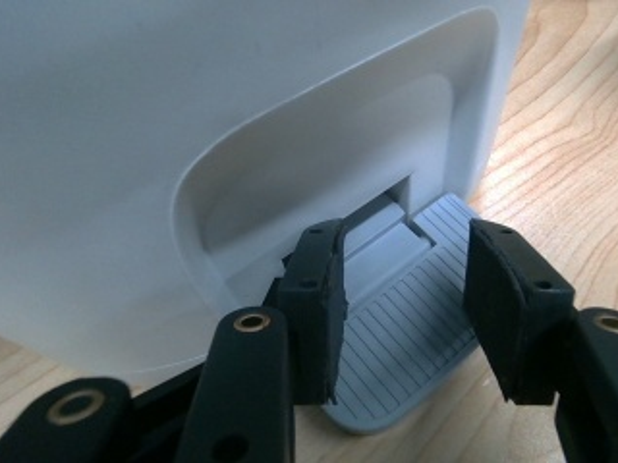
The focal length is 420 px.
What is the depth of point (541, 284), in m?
0.069
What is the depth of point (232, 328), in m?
0.063
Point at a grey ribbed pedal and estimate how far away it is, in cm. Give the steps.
Position in the image: (408, 332)
Opposite edges: (394, 422), (421, 213)
Size in pixels = √((421 - 394)² + (422 - 213)²) = 211 px
Physical size ≈ 5.2 cm
Depth = focal length · physical size / size in pixels = 420 · 5.2 / 211 = 10.4 cm
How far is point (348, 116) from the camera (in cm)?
8.1
